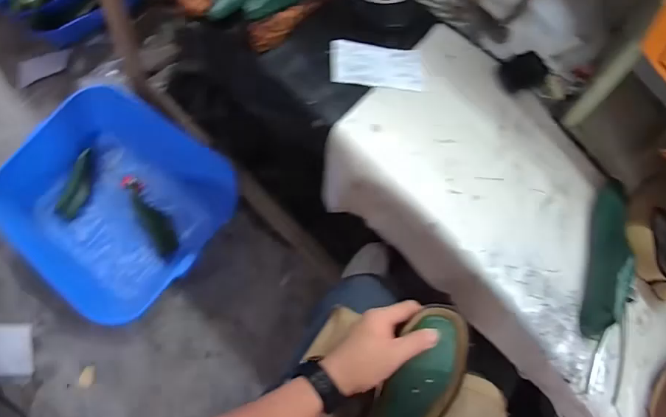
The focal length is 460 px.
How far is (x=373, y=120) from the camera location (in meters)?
0.572

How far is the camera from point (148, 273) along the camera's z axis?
1102 millimetres

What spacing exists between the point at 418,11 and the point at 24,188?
3.695ft

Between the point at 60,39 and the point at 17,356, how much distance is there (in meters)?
1.002

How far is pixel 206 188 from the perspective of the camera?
1.144 m

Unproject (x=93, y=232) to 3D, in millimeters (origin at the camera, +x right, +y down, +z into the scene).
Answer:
(-655, 68, 1126)

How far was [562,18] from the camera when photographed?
0.662 metres

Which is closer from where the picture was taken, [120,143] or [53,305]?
[53,305]

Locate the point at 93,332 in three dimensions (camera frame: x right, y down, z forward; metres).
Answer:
(-0.615, 0.337, 1.046)

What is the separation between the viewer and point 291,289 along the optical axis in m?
1.153

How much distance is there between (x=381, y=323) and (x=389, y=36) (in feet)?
1.321

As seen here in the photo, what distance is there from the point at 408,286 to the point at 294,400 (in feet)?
1.714

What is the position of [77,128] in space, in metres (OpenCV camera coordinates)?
(-0.715, -0.232, 1.128)

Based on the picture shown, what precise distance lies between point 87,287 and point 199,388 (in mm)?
395

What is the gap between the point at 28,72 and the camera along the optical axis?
1206 millimetres

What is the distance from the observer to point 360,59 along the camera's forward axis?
0.611 metres

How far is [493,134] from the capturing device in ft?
1.986

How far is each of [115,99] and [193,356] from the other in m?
0.748

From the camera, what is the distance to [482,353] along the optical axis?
0.728m
